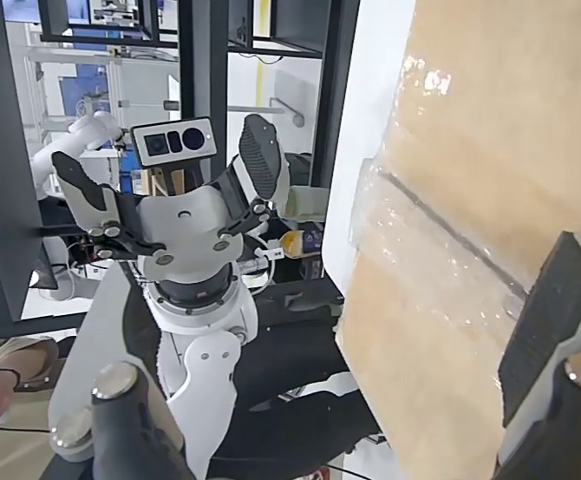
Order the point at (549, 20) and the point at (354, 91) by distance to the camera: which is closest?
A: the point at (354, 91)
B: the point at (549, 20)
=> B
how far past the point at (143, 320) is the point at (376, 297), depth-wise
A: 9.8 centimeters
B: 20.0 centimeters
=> A
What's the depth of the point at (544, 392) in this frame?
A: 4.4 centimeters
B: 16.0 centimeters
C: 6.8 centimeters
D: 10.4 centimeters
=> C
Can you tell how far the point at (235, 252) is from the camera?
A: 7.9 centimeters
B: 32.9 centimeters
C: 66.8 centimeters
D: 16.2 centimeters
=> B
